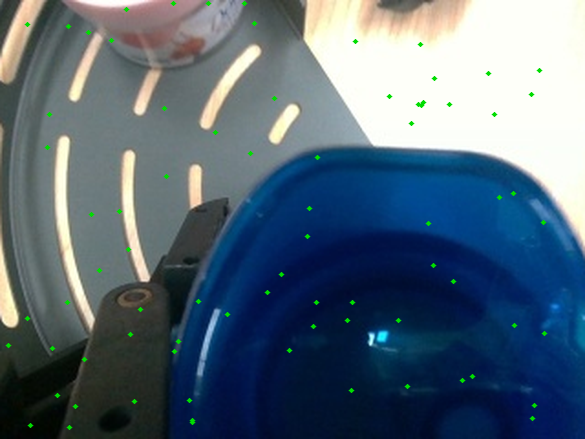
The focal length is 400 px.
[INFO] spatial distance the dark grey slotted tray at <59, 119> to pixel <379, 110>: 186 mm
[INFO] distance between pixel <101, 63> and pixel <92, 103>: 24 mm
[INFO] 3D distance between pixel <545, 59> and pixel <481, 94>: 40 mm
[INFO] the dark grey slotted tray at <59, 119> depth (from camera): 224 mm
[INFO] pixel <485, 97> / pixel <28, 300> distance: 287 mm
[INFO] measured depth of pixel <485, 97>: 230 mm
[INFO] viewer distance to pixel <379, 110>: 228 mm
